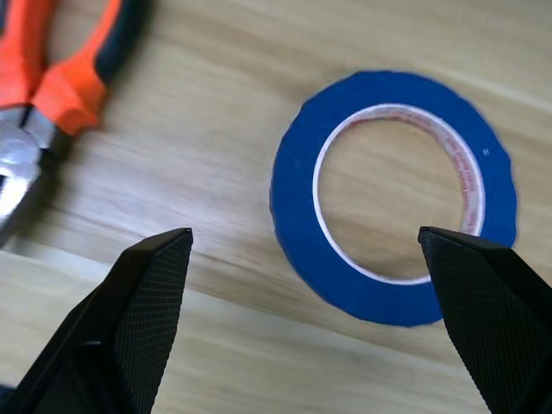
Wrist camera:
range the spot at 310,44 to the blue tape roll at 392,194 - 3.5 inches
depth order the spot at 426,209 vs the spot at 476,360 - farther - The spot at 426,209
the spot at 24,182-the blue tape roll at 392,194 closer to camera - The spot at 24,182
the spot at 24,182 distance from the spot at 277,161 - 4.0 inches
the spot at 476,360–the spot at 230,249 distance - 4.1 inches
the spot at 310,44 depth value - 6.9 inches
